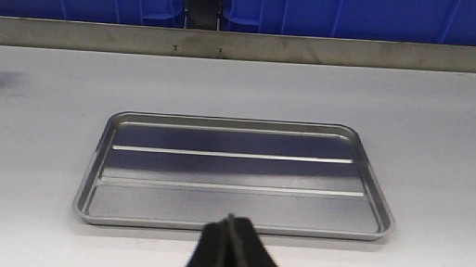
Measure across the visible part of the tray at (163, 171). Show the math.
Physical span ≈ 23.9 cm
Opposite edges: (89, 167), (377, 184)
Span in pixels = √((377 - 89)² + (184 - 167)²) = 289 px
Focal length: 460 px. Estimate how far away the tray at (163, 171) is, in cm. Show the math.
Depth = focal length · physical span / span in pixels = 460 · 23.9 / 289 = 38.0 cm
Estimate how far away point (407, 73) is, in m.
0.58
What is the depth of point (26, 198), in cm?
35.2
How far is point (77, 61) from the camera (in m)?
0.55
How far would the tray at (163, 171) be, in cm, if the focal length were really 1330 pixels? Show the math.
Depth = focal length · physical span / span in pixels = 1330 · 23.9 / 289 = 110.0 cm
